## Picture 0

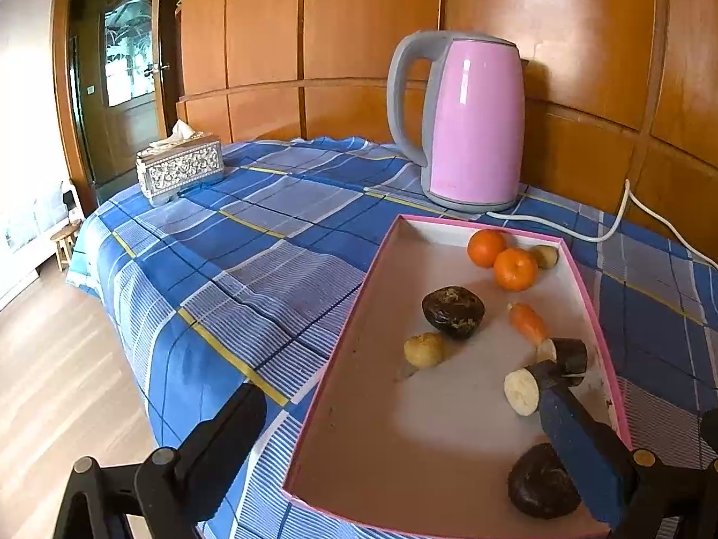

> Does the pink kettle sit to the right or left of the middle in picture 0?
Right.
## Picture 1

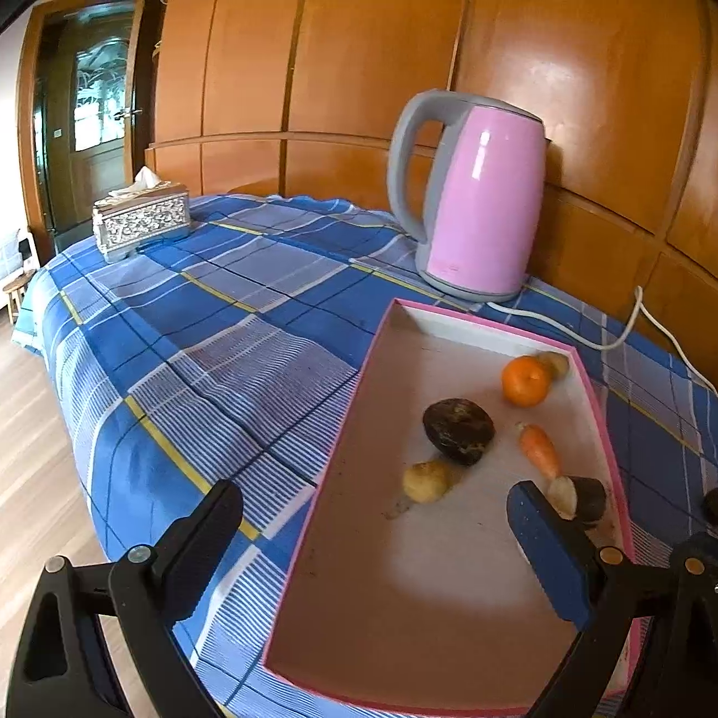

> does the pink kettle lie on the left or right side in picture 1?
Right.
